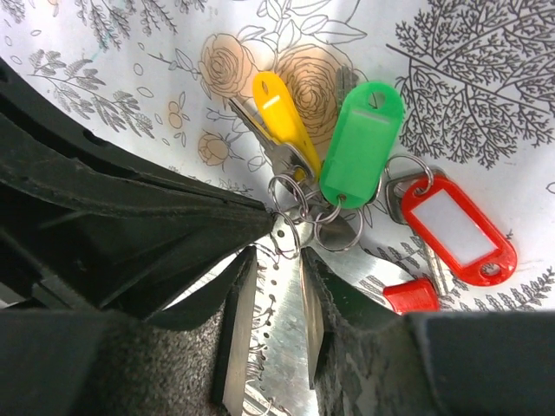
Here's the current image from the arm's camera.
(1) Is it untrue that the yellow tag near (278,112) is not right of the red plastic tag near (444,216)?
Solution: no
(2) Which way should I push the yellow tag near (278,112) to get it farther from the red plastic tag near (444,216): left or right, from the camera's view?
Solution: left
(3) If you swept your eyes up from the bottom edge of the picture, which of the red plastic tag near (444,216) or the green-tagged key near (370,116) would you come to first?
Solution: the red plastic tag
